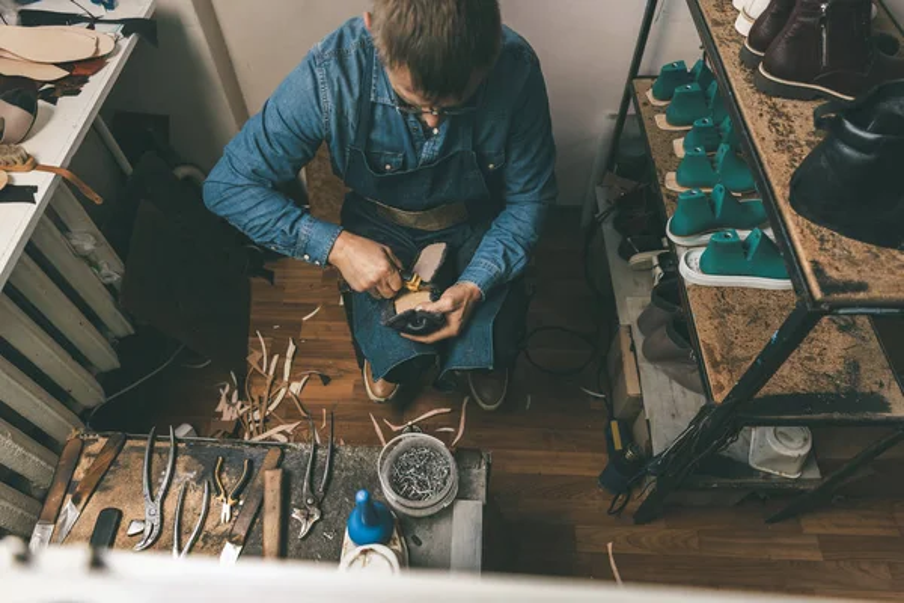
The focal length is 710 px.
From where this photo was taken, how far away is the cutting knife at x=249, y=510, in feet? Answer in JSON.

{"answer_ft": 3.9}

Could you estimate how far the point at x=690, y=389 is from the camera, in feet? Answer in JSON.

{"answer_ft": 4.9}

Estimate how far from the lens the leather piece in hands is. [feet] Answer in JSON.

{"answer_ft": 4.5}

The workshop tool at x=309, y=492 further away than the point at x=586, y=436? Answer in JSON.

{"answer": false}

Please compute the straight-line distance between the leather piece in hands at x=410, y=300 and the workshop tool at x=309, y=492. [feet] Answer in JSON.

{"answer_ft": 1.3}

If I'm looking through this camera, how far away is the pair of pliers at x=155, y=501, in feet? Answer in JSON.

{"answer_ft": 3.9}

Distance, the pair of pliers at x=155, y=501 to the point at x=586, y=436, in feet? Answer in JSON.

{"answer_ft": 3.2}

